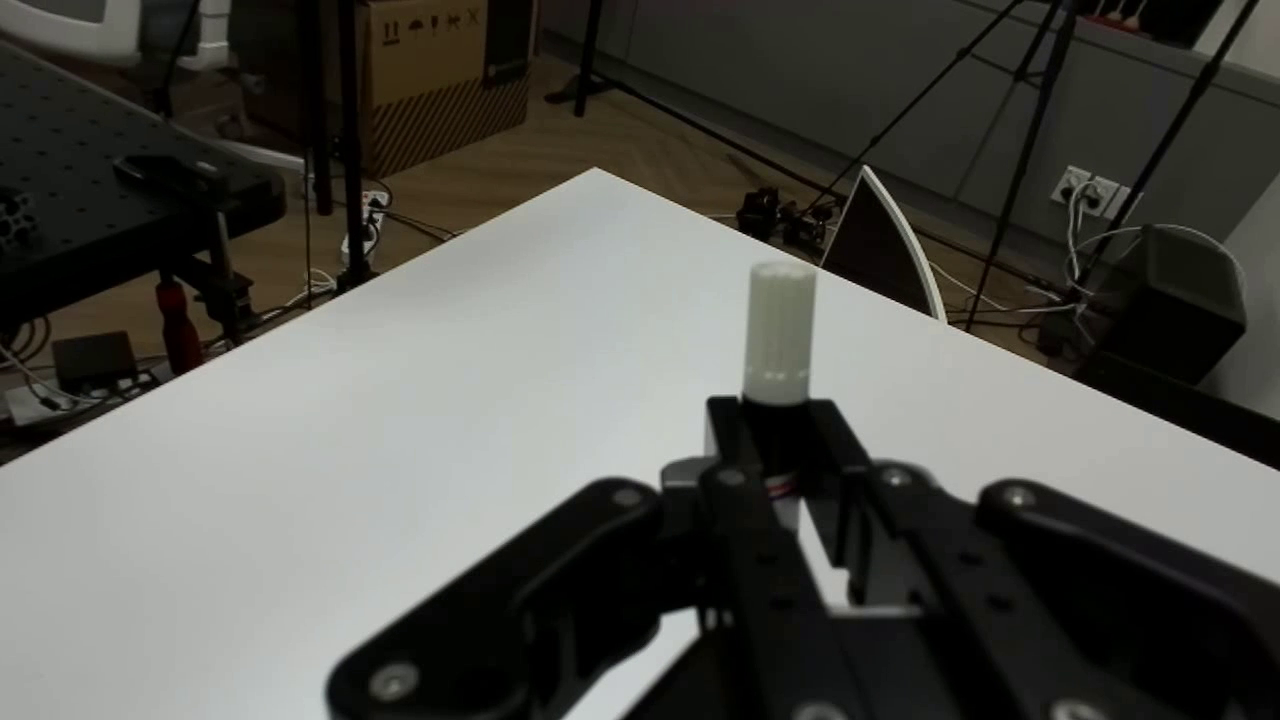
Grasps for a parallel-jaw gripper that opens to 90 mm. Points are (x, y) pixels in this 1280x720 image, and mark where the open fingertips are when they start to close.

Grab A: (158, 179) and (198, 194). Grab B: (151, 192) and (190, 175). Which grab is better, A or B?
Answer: B

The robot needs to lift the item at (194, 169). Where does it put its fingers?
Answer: [[149, 204], [238, 183]]

